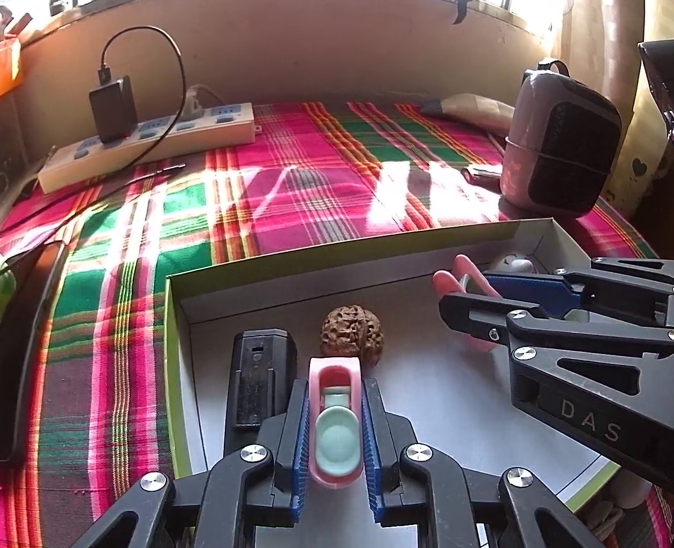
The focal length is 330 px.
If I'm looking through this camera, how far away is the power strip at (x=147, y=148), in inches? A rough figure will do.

About 11 in from the camera.

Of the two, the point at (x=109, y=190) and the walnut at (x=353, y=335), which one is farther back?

The point at (x=109, y=190) sits farther back.

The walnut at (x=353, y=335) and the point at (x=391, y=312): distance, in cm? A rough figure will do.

approx 4 cm

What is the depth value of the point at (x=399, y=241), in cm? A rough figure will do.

Approximately 16 cm.

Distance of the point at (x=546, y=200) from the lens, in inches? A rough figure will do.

Roughly 10 in.

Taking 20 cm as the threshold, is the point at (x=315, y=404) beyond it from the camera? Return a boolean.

false

